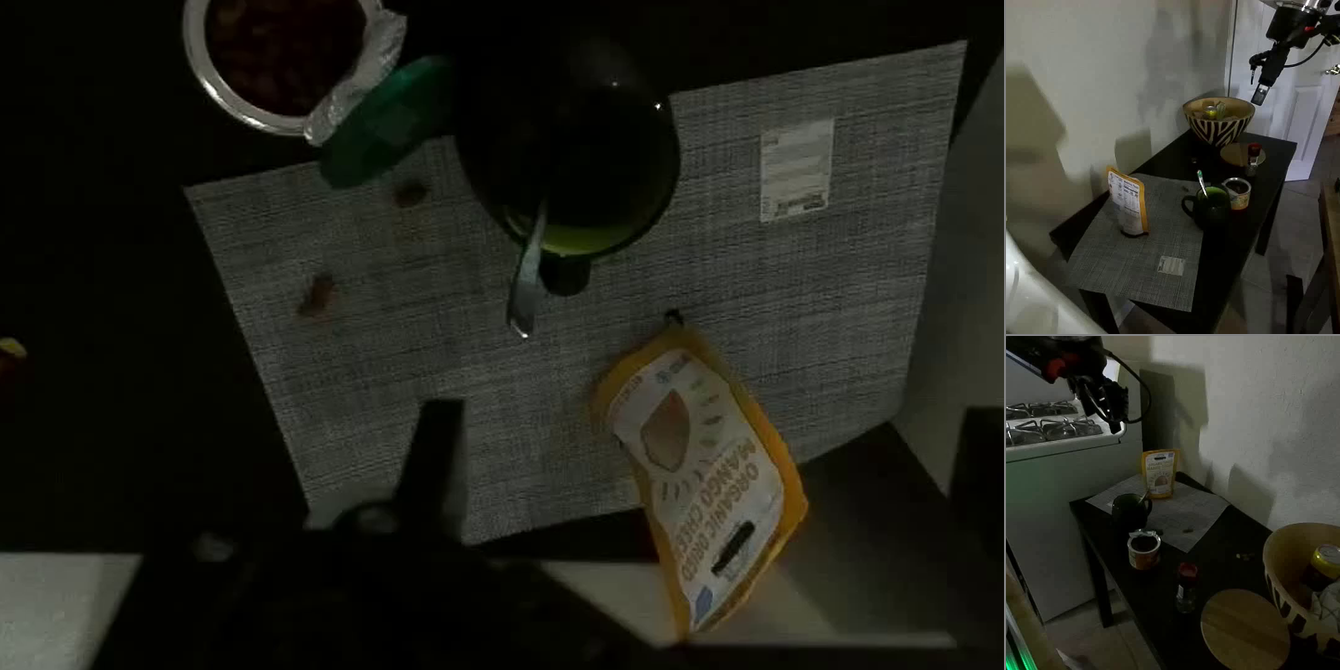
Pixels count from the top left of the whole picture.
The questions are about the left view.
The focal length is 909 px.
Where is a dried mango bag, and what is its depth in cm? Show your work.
Position in the image: (709, 485)
Edges: (654, 336), (752, 591)
Span in the image = √((752 - 654)² + (591 - 336)²) = 273 px
Actual span ≈ 17.2 cm
Depth = focal length · actual span / span in the image = 909 · 17.2 / 273 = 57.3 cm
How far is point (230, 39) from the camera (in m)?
0.393
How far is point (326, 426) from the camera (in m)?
0.600
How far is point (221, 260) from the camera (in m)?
0.514
